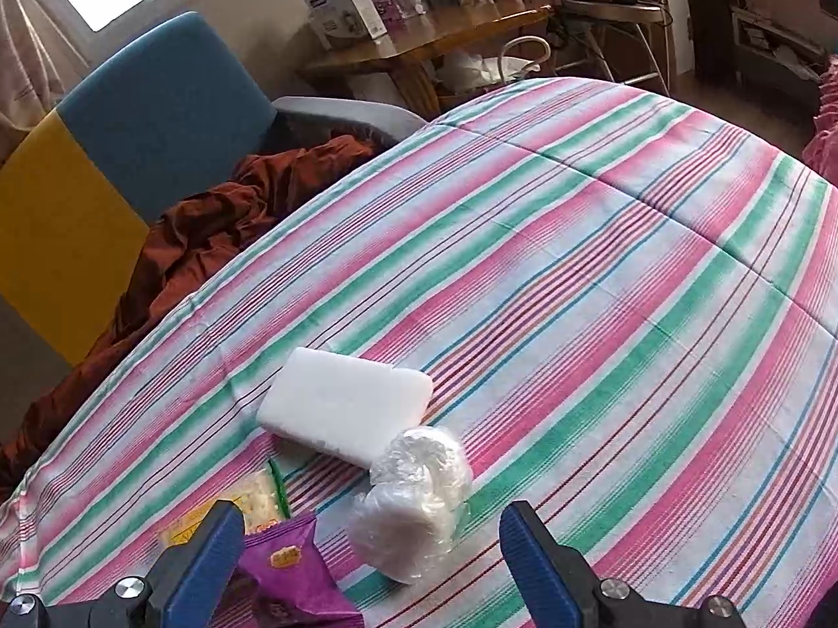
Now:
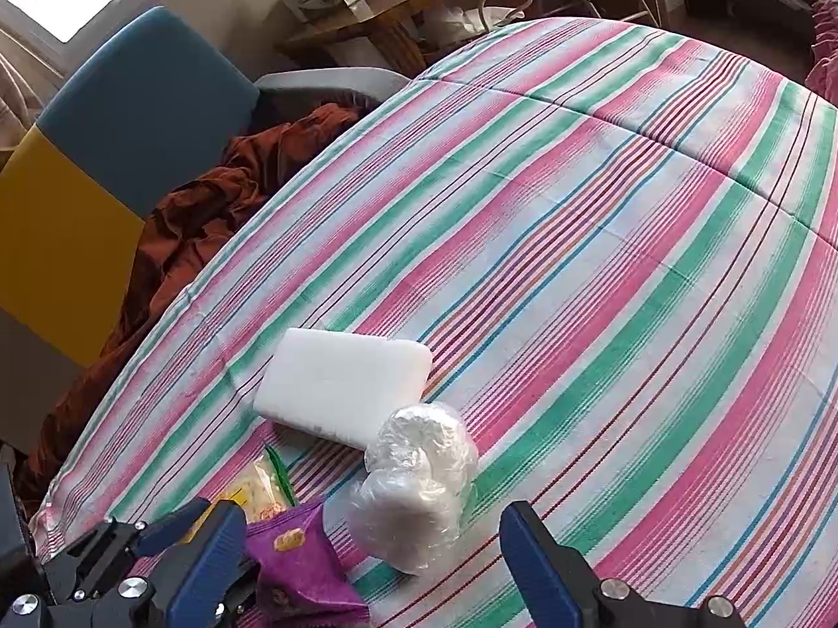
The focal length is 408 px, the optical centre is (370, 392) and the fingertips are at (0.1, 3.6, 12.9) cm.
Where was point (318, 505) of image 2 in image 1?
[313, 519]
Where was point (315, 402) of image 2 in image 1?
[320, 419]
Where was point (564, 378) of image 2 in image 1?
[552, 415]
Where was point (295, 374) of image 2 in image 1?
[301, 391]
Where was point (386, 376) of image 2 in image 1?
[390, 400]
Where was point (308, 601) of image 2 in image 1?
[306, 614]
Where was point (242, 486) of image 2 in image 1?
[241, 496]
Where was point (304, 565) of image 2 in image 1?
[302, 580]
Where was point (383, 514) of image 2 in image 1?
[387, 523]
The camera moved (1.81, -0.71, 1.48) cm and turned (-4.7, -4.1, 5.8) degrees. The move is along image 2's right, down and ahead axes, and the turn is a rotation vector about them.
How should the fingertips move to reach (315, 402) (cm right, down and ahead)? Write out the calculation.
In image 1: (320, 419)
Lens distortion: small
With the camera's turn undone = (320, 419) rotated by (4.7, 4.1, -5.8) degrees = (351, 389)
Shift in x = 351 - 315 = 36 px
Pixels from centre = 351 - 370 = -19 px
Depth = (focal length · move right - pixels from centre · move ahead) / shift = (408 · 1.81 - (-19) · 1.48) / 36 = (738.48 - (-28.12)) / 36 = 766.6 / 36 = 21.3 cm
Right of the camera = (x - centre x) · depth / focal length = (315 - 370) · 21.3 / 408 = -2.9 cm
Down from the camera = (y - centre y) · depth / focal length = (402 - 392) · 21.3 / 408 = 0.5 cm
Offset = (right, down, depth) - fingertips = (-2.9, 0.5, 21.3) - (0.1, 3.6, 12.9) = (-3.0, -3.1, 8.4) cm
Is that point where the fingertips would close? no
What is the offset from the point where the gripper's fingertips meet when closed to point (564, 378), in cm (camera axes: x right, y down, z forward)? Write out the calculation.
In image 1: (552, 415)
Lens distortion: small
With the camera's turn undone = (552, 415) rotated by (4.7, 4.1, -5.8) degrees = (588, 361)
Shift in x = 588 - 564 = 24 px
Pixels from centre = 588 - 370 = 218 px
Depth = (focal length · move right - pixels from centre · move ahead) / shift = (408 · 1.81 - 218 · 1.48) / 24 = (738.48 - 322.64) / 24 = 415.84 / 24 = 17.3 cm
Right of the camera ≈ 8.9 cm
Down from the camera ≈ -0.7 cm
Offset = (right, down, depth) - fingertips = (8.9, -0.7, 17.3) - (0.1, 3.6, 12.9) = (8.8, -4.3, 4.4) cm
Is that point where the fingertips would close? no
